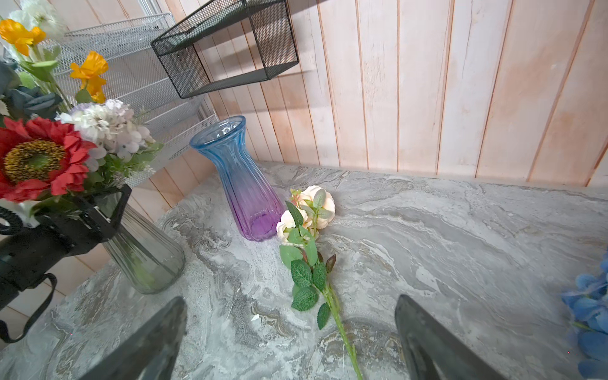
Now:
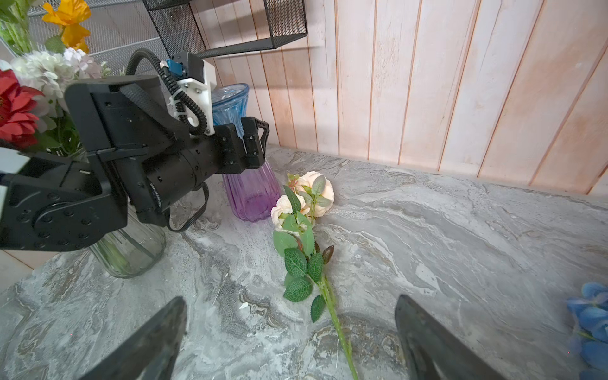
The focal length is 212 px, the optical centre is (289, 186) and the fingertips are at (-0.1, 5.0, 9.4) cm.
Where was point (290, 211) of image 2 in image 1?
[293, 225]
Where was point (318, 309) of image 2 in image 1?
[324, 317]
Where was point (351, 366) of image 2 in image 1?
[356, 369]
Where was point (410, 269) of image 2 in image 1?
[410, 273]
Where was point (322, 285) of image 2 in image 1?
[327, 293]
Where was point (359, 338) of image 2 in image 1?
[363, 341]
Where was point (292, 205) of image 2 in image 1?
[294, 219]
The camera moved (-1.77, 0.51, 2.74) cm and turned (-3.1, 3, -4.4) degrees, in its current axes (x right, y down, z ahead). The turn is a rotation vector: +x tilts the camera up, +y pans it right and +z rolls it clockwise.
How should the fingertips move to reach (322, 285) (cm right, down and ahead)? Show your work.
Match in image 1: (327, 293)
Lens distortion: small
Corrected for the turn = (327, 293) rotated by (3.1, -3, 4.4) degrees = (307, 280)
Disparity in x = 307 - 322 = -15 px
Pixels from centre = 307 - 289 = 18 px
Depth = (focal length × move right - pixels from centre × move ahead) / disparity = (212 × (-1.77) - 18 × 2.74) / (-15) = (-375.24 - 49.32) / (-15) = -424.56 / (-15) = 28.3 cm
Right of the camera ≈ 4.5 cm
Down from the camera ≈ 12.4 cm
From the fingertips = (right, down, depth) - fingertips = (4.5, 12.4, 28.3) - (-0.1, 5.0, 9.4) = (4.6, 7.4, 18.9) cm
Between the fingers? no
